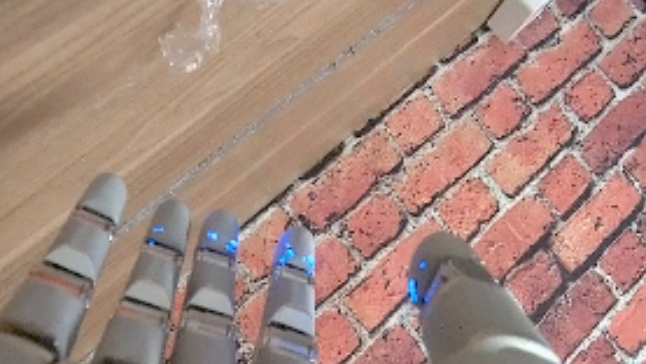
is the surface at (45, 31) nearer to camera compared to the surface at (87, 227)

No.

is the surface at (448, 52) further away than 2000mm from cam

No.

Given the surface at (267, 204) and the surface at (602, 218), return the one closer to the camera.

The surface at (267, 204).

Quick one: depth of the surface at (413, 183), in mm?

Approx. 766mm.

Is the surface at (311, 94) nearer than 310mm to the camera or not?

No.

